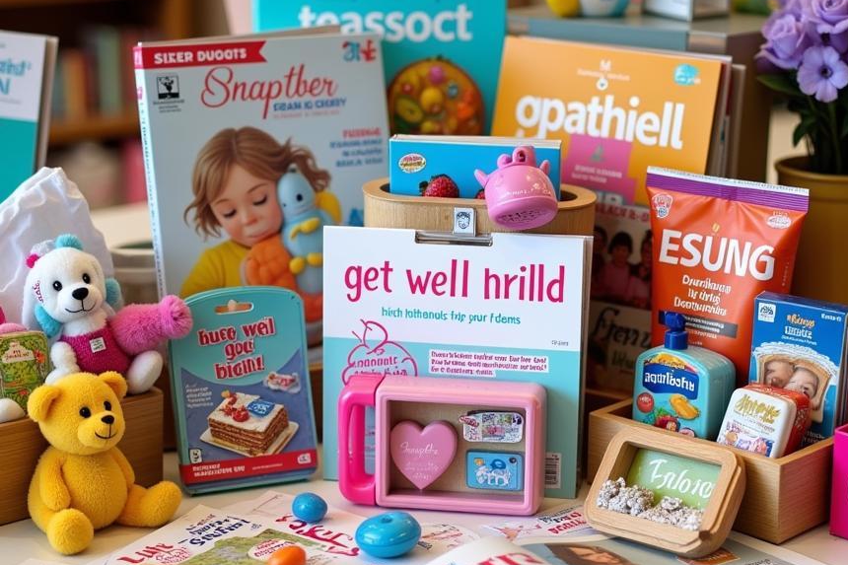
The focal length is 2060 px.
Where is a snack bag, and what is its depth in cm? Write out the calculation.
Pixel: (719, 253)
Opposite edges: (725, 178), (738, 381)
Apparent size = √((738 − 725)² + (381 − 178)²) = 203 px
True size ≈ 14.8 cm
Distance from the camera = focal length × true size ÷ apparent size = 2060 × 14.8 ÷ 203 = 150.2 cm
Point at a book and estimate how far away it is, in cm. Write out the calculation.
Pixel: (615, 161)
Opposite edges: (608, 48), (630, 390)
Apparent size = √((630 − 608)² + (390 − 48)²) = 343 px
True size ≈ 27.0 cm
Distance from the camera = focal length × true size ÷ apparent size = 2060 × 27.0 ÷ 343 = 162.2 cm
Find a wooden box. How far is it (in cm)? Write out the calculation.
Pixel: (767, 480)
Opposite edges: (590, 430), (828, 505)
Apparent size = √((828 − 590)² + (505 − 430)²) = 250 px
True size ≈ 17.5 cm
Distance from the camera = focal length × true size ÷ apparent size = 2060 × 17.5 ÷ 250 = 144.2 cm
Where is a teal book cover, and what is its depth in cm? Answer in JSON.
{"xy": [408, 25], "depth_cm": 170.2}
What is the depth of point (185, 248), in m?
1.573
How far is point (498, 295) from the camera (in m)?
1.492
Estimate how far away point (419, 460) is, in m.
1.478
